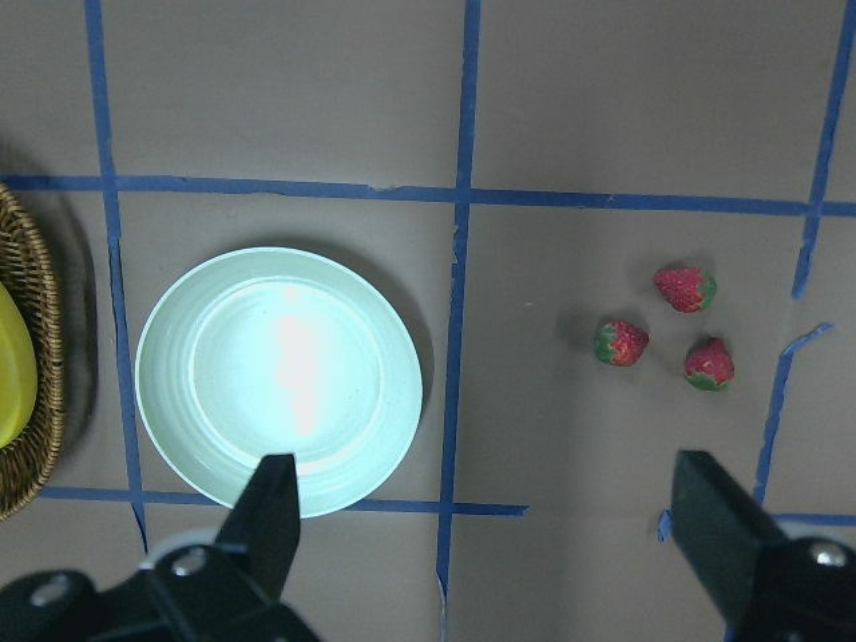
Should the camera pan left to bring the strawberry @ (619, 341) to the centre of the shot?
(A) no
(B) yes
A
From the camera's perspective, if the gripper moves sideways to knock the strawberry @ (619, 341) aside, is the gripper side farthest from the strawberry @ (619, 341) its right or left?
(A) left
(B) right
A
